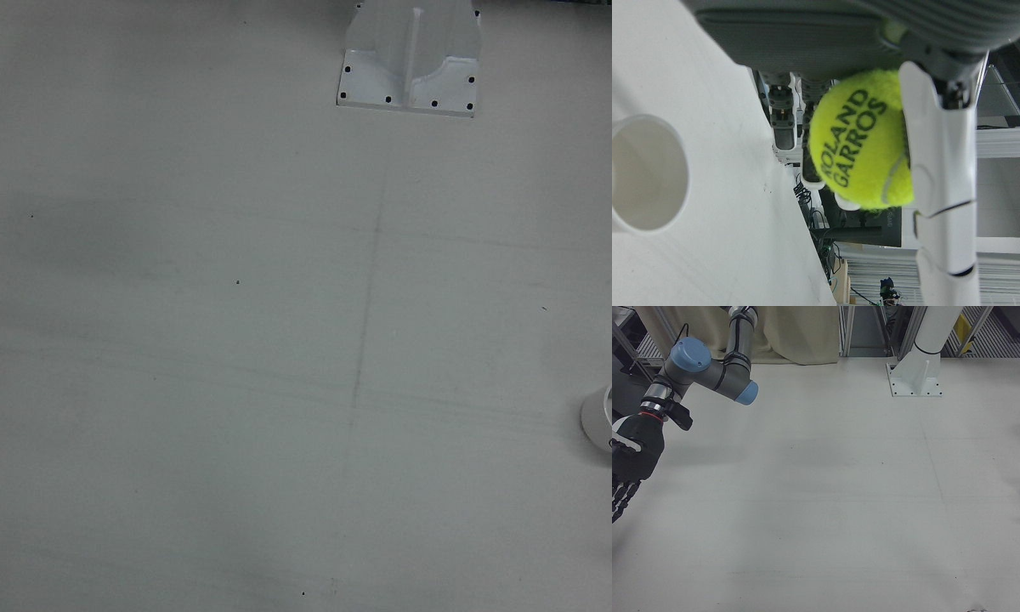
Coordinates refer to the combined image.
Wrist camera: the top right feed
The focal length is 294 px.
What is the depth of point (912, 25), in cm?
6.0
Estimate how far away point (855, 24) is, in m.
0.075
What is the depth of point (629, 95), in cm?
31.4
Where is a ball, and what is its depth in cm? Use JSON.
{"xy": [861, 140], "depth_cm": 10.0}
